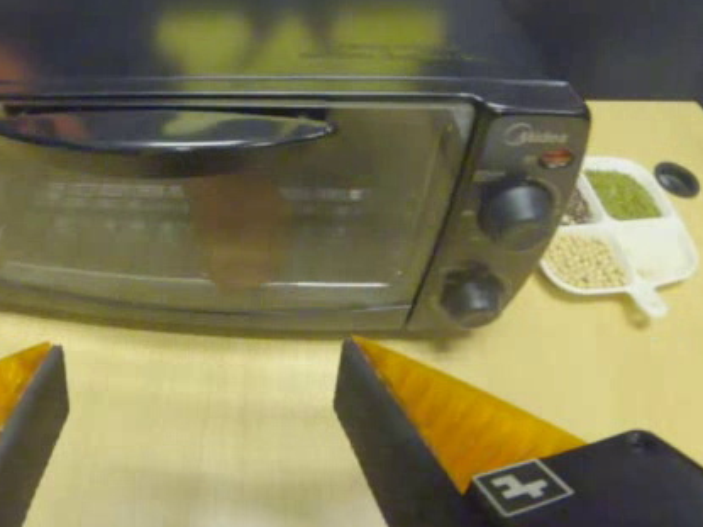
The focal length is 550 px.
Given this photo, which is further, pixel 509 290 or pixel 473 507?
pixel 509 290

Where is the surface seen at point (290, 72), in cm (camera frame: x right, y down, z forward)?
(-2.3, -8.8, 20.6)

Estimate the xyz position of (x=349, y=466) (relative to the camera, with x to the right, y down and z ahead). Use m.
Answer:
(0.007, 0.135, 0.294)

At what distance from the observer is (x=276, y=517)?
0.872 ft

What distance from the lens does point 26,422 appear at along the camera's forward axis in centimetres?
10.6

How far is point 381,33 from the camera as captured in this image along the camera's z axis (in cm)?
23.5

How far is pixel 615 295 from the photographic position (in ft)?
1.271

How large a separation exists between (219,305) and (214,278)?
1.17 inches

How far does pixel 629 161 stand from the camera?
1.544 ft

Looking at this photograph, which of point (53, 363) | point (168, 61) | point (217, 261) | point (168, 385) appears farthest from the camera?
point (168, 385)

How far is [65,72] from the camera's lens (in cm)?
19.7

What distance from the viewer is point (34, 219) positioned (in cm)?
24.6

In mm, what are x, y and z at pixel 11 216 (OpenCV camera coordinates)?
(-175, -22, 244)

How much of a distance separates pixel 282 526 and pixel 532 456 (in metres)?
0.206

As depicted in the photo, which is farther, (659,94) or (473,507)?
(659,94)

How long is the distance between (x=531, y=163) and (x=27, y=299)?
303 millimetres

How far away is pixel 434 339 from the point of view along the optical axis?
14.09 inches

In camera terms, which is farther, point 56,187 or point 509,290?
point 509,290

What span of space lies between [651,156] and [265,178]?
17.89 inches

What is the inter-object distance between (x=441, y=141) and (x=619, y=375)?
0.252m

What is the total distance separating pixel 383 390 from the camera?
134 millimetres

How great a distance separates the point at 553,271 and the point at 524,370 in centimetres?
8.9

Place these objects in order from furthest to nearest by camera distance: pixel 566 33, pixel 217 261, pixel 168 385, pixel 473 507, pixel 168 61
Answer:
pixel 566 33 → pixel 168 385 → pixel 217 261 → pixel 168 61 → pixel 473 507
